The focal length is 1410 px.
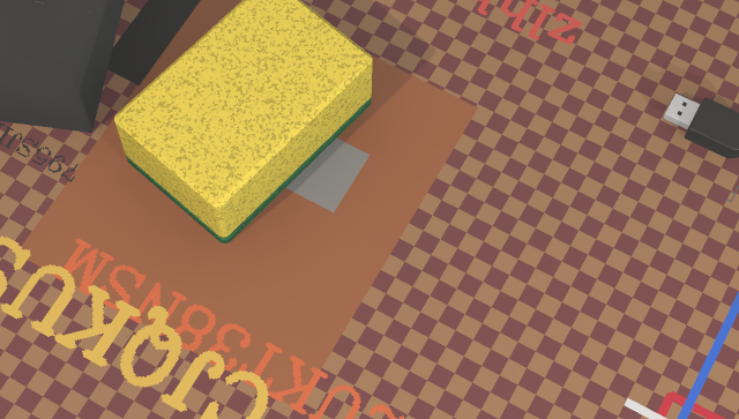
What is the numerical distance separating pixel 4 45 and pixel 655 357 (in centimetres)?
29.5

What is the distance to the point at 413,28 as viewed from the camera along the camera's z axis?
25.66 inches

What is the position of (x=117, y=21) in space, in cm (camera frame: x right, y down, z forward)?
(-11.6, -8.6, 64.7)

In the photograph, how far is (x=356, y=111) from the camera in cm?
62.4

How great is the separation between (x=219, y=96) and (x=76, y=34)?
0.209 feet

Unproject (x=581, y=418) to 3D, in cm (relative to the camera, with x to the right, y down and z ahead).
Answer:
(8.6, 8.5, 57.7)

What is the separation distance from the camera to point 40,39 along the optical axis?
0.56m

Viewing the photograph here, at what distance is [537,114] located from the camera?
0.63 metres

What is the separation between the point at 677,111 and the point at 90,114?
25.9cm

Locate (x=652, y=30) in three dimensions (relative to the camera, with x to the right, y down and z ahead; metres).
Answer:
(0.131, -0.083, 0.653)

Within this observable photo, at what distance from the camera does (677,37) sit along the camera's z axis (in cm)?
65.1

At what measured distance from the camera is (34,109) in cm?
61.4

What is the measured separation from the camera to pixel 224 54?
59.8cm

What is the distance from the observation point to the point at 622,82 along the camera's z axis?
641 mm

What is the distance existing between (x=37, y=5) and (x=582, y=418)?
27.0cm

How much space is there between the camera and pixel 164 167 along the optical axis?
58.2 centimetres
